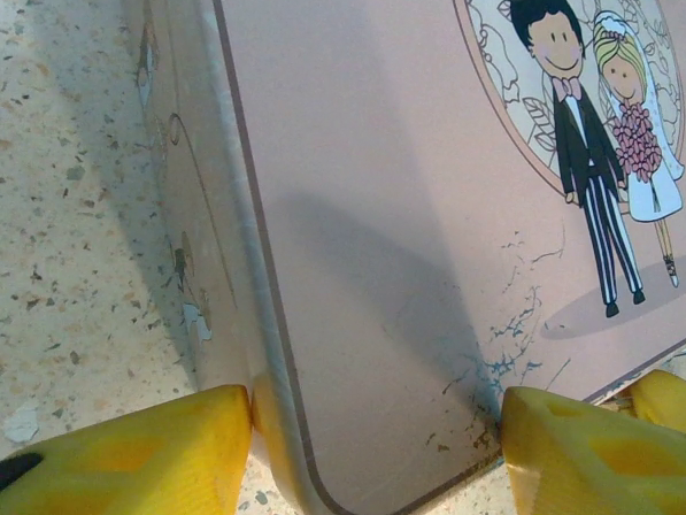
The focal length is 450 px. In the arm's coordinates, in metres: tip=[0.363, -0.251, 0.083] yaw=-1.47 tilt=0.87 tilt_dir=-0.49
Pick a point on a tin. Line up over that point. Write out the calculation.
Tin: at (379, 201)
Spot straight below the gripper: (373, 410)
Offset right in the picture ≈ -0.007 m
Offset up in the picture ≈ 0.041 m
Picture right, in the arm's axes = (cos(yaw), sin(yaw)) = (cos(-1.47), sin(-1.47)) = (0.101, -0.995)
Picture up, in the arm's axes = (-sin(yaw), cos(yaw)) = (0.995, 0.101)
Move = offset right * picture right + offset up * picture up = -0.007 * (0.101, -0.995) + 0.041 * (0.995, 0.101) = (0.040, 0.011) m
Goal = tip + move = (0.363, -0.251) + (0.040, 0.011) = (0.403, -0.240) m
Distance to move = sqrt(0.040^2 + 0.011^2) = 0.041 m
Lined up already (within 0.02 m)? 0.041 >= 0.02, so no
